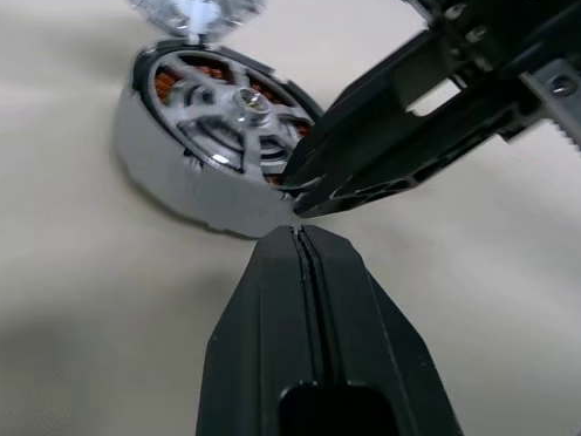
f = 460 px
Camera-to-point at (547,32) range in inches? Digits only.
4.8
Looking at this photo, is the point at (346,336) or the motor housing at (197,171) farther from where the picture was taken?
motor housing at (197,171)
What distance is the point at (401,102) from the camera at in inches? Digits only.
5.8
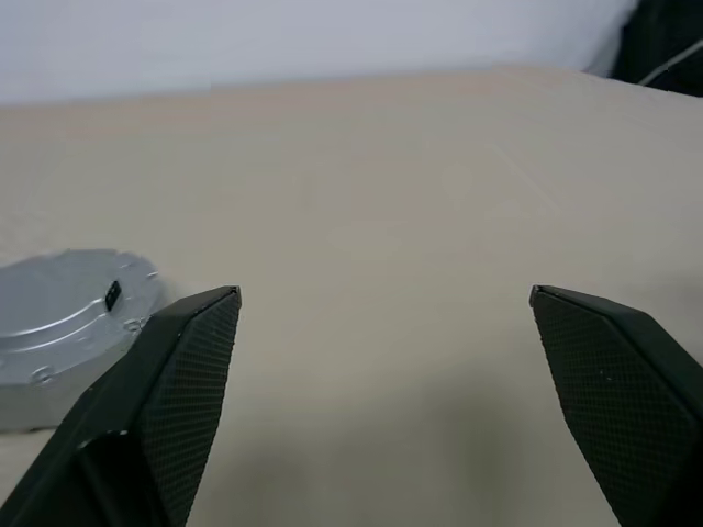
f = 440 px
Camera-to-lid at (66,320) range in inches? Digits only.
6.5
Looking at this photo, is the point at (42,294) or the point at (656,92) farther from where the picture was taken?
point at (656,92)
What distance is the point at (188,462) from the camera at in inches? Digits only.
2.7
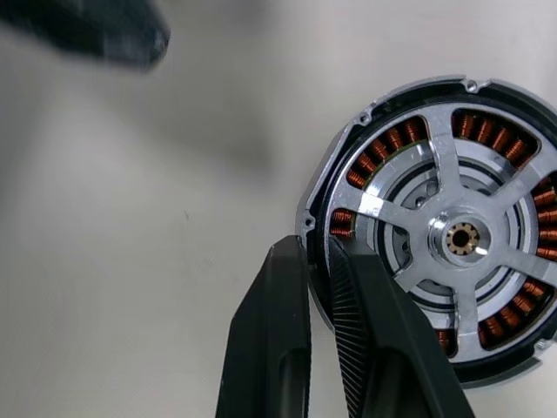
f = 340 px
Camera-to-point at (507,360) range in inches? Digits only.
4.1
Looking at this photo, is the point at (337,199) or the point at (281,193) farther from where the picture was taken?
point at (281,193)
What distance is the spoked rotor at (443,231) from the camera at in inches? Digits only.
3.8
